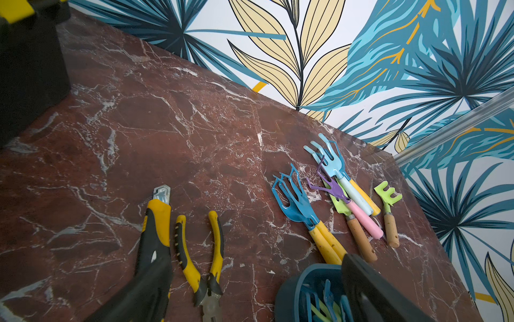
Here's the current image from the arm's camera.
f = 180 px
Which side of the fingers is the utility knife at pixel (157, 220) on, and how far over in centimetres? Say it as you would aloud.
twelve centimetres left
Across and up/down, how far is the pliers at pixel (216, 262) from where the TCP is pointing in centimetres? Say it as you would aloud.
five centimetres left, twelve centimetres down
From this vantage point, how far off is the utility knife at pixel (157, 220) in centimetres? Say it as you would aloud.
twenty-two centimetres
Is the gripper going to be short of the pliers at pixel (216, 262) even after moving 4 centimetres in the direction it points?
yes
